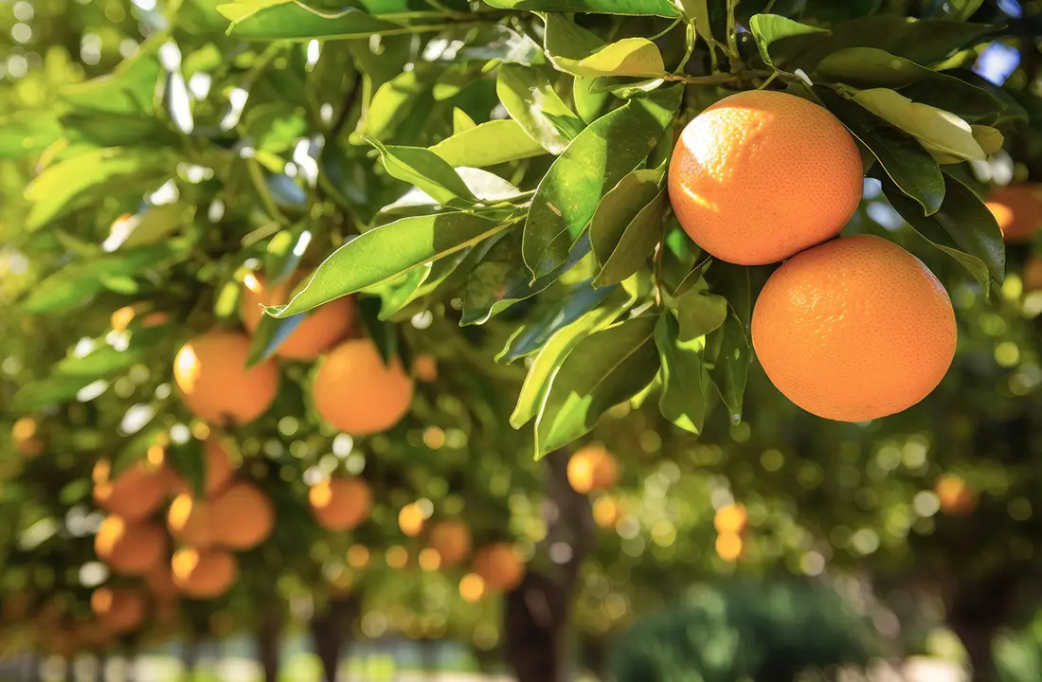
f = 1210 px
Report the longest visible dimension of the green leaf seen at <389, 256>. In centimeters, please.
approximately 10.8 centimeters
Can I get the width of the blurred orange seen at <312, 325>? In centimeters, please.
approximately 6.5 centimeters
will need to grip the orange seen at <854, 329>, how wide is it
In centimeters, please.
approximately 8.1 centimeters
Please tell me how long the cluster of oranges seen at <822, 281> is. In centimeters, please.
approximately 14.2 centimeters
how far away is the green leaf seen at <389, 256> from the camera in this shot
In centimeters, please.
approximately 50.1 centimeters
